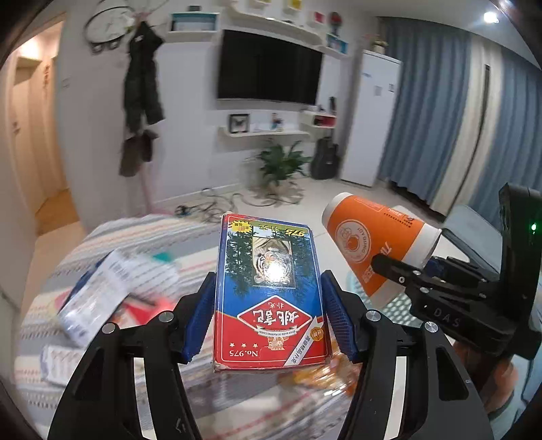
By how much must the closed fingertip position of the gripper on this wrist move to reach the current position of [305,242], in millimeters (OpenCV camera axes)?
(22, -23, 0)

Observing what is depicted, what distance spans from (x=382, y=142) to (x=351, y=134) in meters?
0.404

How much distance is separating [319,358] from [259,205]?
183.6cm

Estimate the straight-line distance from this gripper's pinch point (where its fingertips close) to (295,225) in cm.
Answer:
3.9

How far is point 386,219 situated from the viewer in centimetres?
16.4

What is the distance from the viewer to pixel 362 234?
0.177 meters

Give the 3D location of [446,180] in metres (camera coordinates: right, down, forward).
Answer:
(2.082, -0.516, 1.758)

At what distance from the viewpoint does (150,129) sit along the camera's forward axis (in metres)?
1.328

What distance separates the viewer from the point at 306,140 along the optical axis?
2.239 metres

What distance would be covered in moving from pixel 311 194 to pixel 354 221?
6.733 feet

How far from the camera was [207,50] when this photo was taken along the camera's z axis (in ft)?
3.869

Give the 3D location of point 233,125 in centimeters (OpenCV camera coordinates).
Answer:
(-32.4, -87.3, 168.9)

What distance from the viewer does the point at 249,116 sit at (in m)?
1.741

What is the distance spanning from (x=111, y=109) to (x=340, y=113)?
2475 mm

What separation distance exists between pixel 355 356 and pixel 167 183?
75.38 inches

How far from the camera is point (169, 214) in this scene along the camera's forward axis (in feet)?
5.298

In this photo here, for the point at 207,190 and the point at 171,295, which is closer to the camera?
the point at 171,295

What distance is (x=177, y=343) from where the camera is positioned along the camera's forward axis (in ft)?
0.198

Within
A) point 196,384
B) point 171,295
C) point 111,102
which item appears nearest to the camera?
point 196,384

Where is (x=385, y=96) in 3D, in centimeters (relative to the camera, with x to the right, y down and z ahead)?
(132.0, -146.3, 179.4)

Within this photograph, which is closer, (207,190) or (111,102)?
(111,102)

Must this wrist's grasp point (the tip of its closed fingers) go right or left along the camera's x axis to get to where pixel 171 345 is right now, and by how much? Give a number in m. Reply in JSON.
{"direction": "left", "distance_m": 0.035}

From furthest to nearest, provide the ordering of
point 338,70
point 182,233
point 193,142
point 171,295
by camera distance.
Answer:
point 338,70 > point 193,142 > point 182,233 > point 171,295

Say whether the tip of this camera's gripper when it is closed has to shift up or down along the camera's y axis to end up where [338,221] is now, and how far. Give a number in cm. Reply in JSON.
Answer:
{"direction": "up", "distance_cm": 3.7}

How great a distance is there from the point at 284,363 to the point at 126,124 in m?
1.418

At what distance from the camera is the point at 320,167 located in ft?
8.045

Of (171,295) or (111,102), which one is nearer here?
(171,295)
